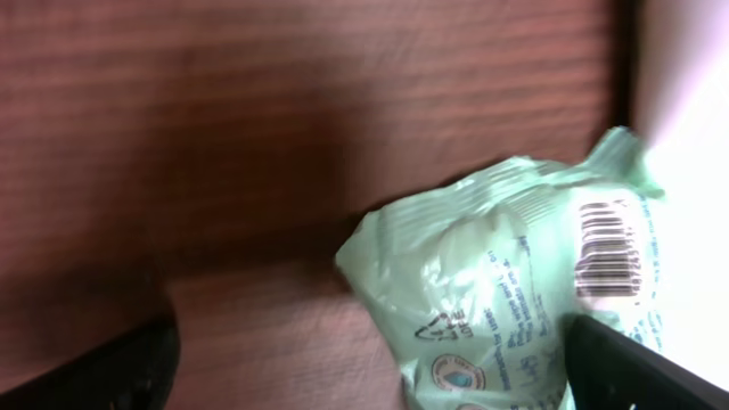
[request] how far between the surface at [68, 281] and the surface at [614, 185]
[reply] 13.8 centimeters
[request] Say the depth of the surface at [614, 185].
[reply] 9.2 centimeters
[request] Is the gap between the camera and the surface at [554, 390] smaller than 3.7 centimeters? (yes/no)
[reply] no
